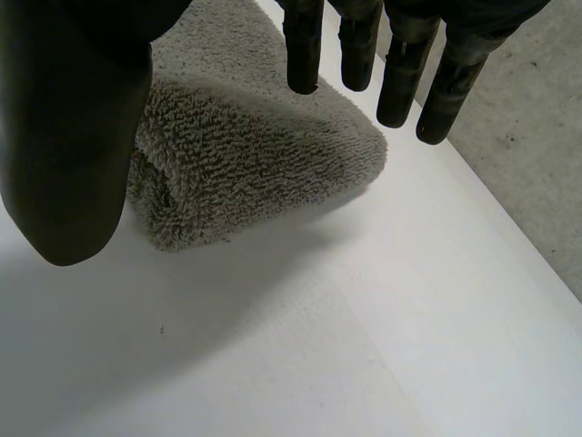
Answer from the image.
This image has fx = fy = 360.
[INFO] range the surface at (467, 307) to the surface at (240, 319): 204mm.
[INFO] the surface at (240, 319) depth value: 151mm.
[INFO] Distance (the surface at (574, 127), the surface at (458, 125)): 167mm.
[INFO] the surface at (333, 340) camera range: 174mm.
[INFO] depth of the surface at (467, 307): 276mm.
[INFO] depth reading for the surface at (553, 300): 458mm.
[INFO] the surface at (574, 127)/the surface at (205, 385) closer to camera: The surface at (205, 385).
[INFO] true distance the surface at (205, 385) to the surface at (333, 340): 69mm.
